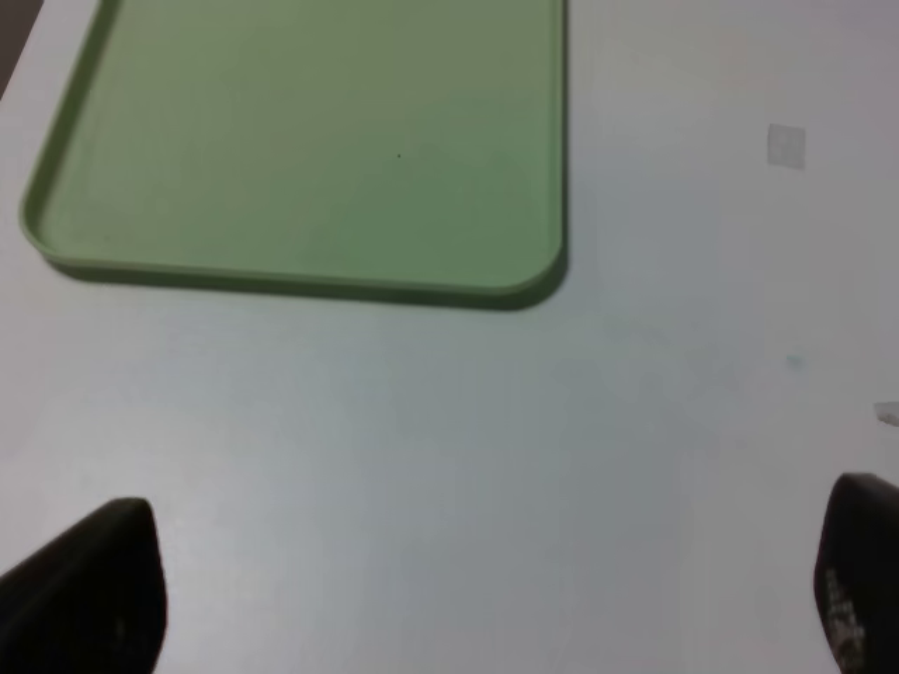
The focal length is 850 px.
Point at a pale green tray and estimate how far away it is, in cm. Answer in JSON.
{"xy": [311, 141], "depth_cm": 45.8}
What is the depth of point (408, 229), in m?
0.431
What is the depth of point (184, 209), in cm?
43.4
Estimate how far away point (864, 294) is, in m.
0.424
